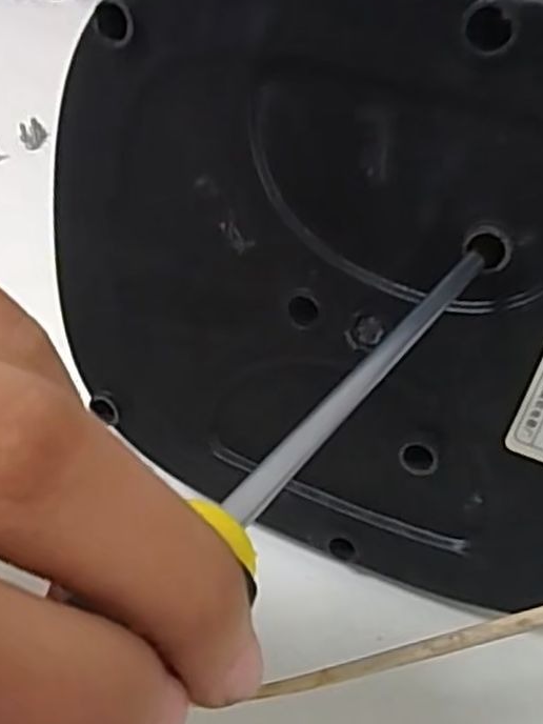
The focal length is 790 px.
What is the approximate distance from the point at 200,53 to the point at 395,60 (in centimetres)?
5.2

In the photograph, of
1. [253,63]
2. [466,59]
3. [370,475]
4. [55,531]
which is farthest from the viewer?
[370,475]

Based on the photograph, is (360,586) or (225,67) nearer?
(225,67)

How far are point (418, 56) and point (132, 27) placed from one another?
7.7cm

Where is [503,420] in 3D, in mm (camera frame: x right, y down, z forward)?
(67, 17, 225)

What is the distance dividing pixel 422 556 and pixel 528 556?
3.5 cm

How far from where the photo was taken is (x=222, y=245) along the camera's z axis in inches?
9.27

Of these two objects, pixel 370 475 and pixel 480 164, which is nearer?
pixel 480 164

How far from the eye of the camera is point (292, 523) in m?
0.28

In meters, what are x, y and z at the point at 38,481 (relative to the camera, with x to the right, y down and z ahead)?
(-0.021, 0.011, 0.071)

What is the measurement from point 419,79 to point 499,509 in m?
0.13

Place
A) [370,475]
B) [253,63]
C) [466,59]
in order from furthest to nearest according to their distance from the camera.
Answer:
[370,475], [253,63], [466,59]

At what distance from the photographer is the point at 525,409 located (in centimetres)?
22.0

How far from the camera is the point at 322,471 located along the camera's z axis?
262 mm

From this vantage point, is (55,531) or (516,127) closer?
(55,531)

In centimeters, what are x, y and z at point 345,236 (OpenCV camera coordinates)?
(2.1, -3.5, 22.1)

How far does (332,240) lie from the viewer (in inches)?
8.76

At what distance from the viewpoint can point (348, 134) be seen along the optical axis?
0.21m

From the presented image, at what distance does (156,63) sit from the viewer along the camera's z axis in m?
0.22

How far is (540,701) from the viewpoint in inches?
9.93

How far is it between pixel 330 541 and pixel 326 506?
1.4cm

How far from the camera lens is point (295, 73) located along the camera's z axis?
202 millimetres
